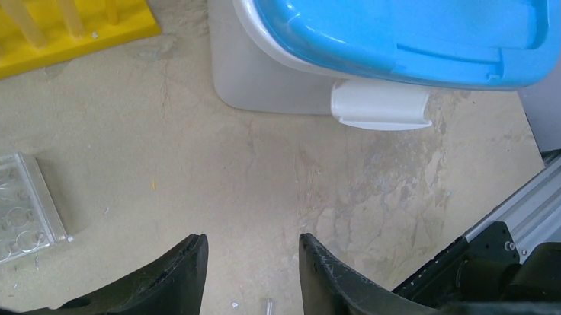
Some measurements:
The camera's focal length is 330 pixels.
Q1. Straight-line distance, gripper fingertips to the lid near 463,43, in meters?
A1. 0.176 m, roughly.

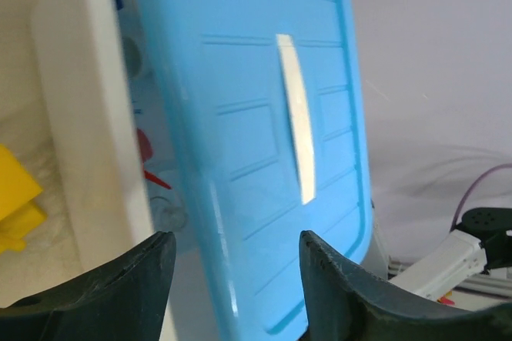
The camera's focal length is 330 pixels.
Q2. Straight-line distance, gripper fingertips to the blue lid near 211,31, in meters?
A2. 0.120 m, roughly.

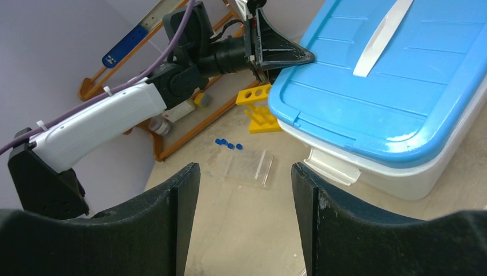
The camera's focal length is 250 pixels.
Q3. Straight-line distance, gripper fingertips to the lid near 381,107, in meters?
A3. 0.230 m, roughly.

